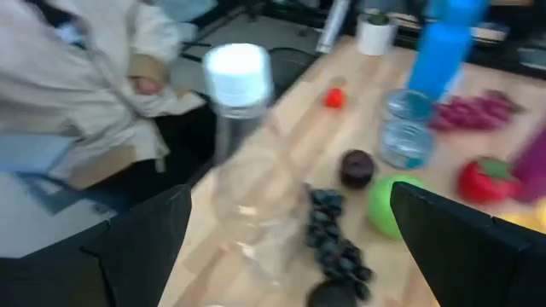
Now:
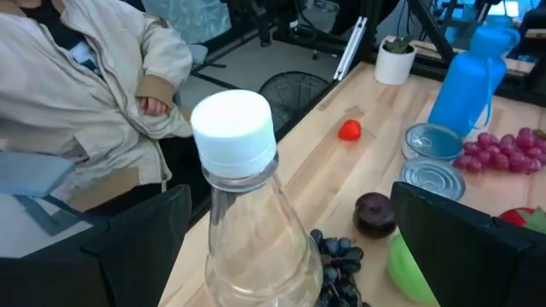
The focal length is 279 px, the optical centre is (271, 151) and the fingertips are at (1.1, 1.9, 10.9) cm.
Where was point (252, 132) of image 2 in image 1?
[253, 72]
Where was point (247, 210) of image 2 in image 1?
[249, 137]
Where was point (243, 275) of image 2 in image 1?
[246, 196]
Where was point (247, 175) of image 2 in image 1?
[249, 104]
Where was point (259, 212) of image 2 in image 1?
[258, 139]
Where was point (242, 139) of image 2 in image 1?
[247, 75]
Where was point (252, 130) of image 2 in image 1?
[253, 71]
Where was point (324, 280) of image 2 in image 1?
[311, 220]
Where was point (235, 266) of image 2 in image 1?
[240, 186]
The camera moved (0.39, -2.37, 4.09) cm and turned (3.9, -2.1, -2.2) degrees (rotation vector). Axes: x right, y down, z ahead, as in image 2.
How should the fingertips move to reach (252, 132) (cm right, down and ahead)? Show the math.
In image 1: (253, 72)
Lens distortion: small
With the camera's turn undone = (253, 72) rotated by (-3.9, 2.1, 2.2) degrees = (266, 92)
Shift in y = 92 - 132 = -40 px
Pixels from centre = 92 - 151 = -59 px
Depth = (focal length × move down - pixels from centre × move ahead) / shift = (279 × (-2.37) - (-59) × 4.09) / (-40) = (-661.23 - (-241.31)) / (-40) = -419.92 / (-40) = 10.5 cm
Right of the camera = (x - centre x) × depth / focal length = (252 - 271) × 10.5 / 279 = -0.7 cm
Down from the camera = (y - centre y) × depth / focal length = (132 - 151) × 10.5 / 279 = -0.7 cm
Offset = (right, down, depth) - fingertips = (-0.7, -0.7, 10.5) - (1.1, 1.9, 10.9) = (-1.8, -2.6, -0.4) cm
Would the fingertips close on that exact spot? no
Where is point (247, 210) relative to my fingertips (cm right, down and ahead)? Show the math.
In image 1: (249, 137)
Lens distortion: small
With the camera's turn undone = (249, 137) rotated by (-3.9, 2.1, 2.2) degrees = (259, 155)
Shift in y = 155 - 210 = -55 px
Pixels from centre = 155 - 151 = 4 px
Depth = (focal length × move down - pixels from centre × move ahead) / shift = (279 × (-2.37) - 4 × 4.09) / (-55) = (-661.23 - 16.36) / (-55) = -677.59 / (-55) = 12.3 cm
Right of the camera = (x - centre x) × depth / focal length = (247 - 271) × 12.3 / 279 = -1.1 cm
Down from the camera = (y - centre y) × depth / focal length = (210 - 151) × 12.3 / 279 = 2.6 cm
Offset = (right, down, depth) - fingertips = (-1.1, 2.6, 12.3) - (1.1, 1.9, 10.9) = (-2.2, 0.7, 1.4) cm
Would the fingertips close on that exact spot? maybe
